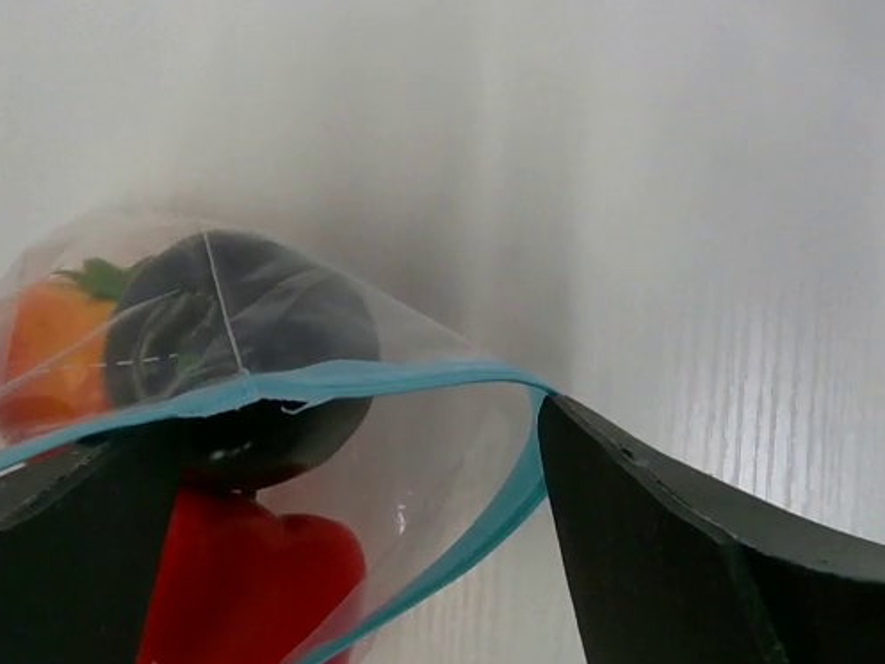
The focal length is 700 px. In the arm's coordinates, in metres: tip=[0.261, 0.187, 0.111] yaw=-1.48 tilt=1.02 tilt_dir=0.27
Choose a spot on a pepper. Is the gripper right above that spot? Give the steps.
Pepper: pixel (244, 597)
Where the gripper would land: (441, 407)
Error right in the picture ≈ -0.029 m
Error up in the picture ≈ -0.044 m
Picture right, in the arm's axes = (cos(yaw), sin(yaw)) = (cos(-1.48), sin(-1.48)) = (0.091, -0.996)
Picture up, in the arm's axes = (-sin(yaw), cos(yaw)) = (0.996, 0.091)
Move = error right * picture right + error up * picture up = -0.029 * (0.091, -0.996) + (-0.044) * (0.996, 0.091) = (-0.046, 0.025) m
Goal = tip + move = (0.261, 0.187) + (-0.046, 0.025) = (0.215, 0.212) m
Length of the move = sqrt((-0.046)^2 + 0.025^2) = 0.052 m
Lined up (within 0.02 m)? 0.052 >= 0.02, so no
